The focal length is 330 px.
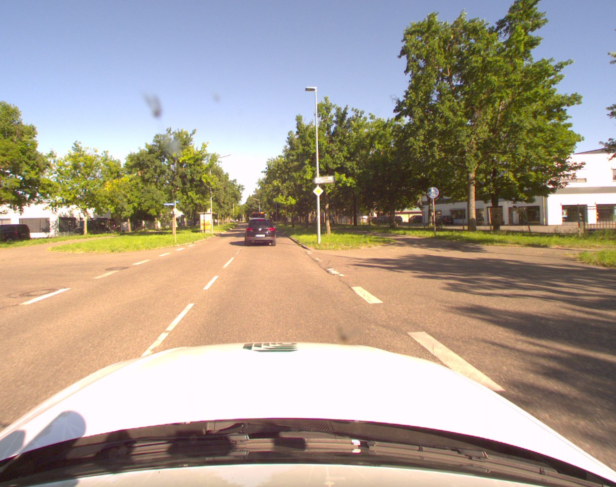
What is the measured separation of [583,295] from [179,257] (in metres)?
12.8

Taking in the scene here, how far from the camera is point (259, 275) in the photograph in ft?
29.8

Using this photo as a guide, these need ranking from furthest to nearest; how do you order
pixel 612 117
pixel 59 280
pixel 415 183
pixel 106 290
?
pixel 415 183, pixel 612 117, pixel 59 280, pixel 106 290

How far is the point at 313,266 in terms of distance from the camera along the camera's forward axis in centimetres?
1097

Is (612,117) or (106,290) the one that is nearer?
(106,290)

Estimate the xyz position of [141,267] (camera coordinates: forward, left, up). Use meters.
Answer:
(10.81, 5.77, -0.83)

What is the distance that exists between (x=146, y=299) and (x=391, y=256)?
9970 mm

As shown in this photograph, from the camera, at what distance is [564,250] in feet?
45.5

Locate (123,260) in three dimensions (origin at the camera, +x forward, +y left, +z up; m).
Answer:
(13.06, 7.79, -0.74)

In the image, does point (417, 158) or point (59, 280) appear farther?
point (417, 158)

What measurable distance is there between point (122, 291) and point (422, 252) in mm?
11949

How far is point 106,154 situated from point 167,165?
1273 cm

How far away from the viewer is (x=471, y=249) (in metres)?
15.1

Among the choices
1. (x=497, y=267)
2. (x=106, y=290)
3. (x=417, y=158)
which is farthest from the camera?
(x=417, y=158)

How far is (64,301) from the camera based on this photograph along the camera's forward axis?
20.5 feet

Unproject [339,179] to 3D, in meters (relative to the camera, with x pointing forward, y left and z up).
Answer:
(22.58, -2.02, 4.34)

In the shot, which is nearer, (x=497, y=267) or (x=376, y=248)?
(x=497, y=267)

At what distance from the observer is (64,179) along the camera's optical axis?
30210 mm

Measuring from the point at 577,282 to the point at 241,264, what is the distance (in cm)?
867

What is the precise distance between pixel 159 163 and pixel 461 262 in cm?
2374

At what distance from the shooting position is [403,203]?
36426mm

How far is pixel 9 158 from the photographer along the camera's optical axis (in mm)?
17031

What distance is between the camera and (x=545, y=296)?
261 inches
